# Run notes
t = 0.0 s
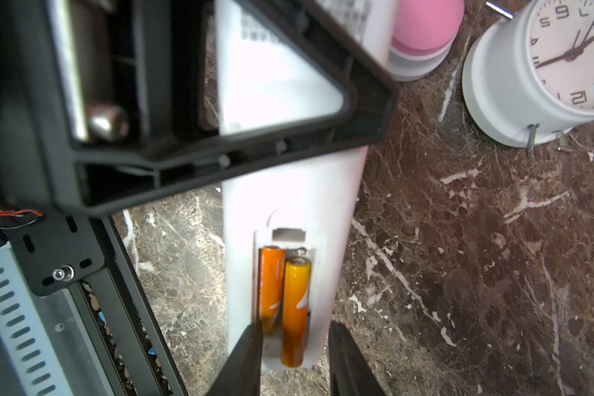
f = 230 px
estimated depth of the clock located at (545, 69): 18 centimetres
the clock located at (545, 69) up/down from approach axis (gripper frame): up 10 centimetres
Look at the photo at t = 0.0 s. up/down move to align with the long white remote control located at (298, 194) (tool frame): up 6 centimetres
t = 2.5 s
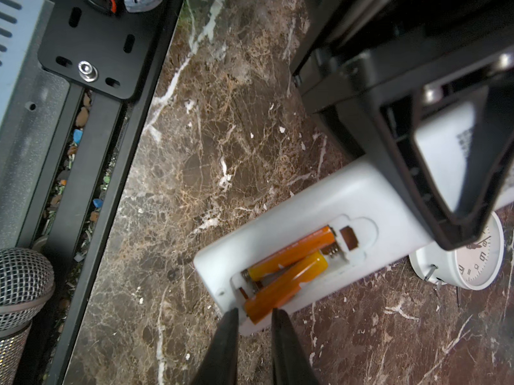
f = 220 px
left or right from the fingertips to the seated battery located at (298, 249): right
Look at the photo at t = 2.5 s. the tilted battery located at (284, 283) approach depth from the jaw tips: 1 centimetre
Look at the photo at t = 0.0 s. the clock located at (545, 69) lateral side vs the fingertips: right
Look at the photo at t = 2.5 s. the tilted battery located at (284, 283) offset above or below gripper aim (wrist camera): up 1 centimetre
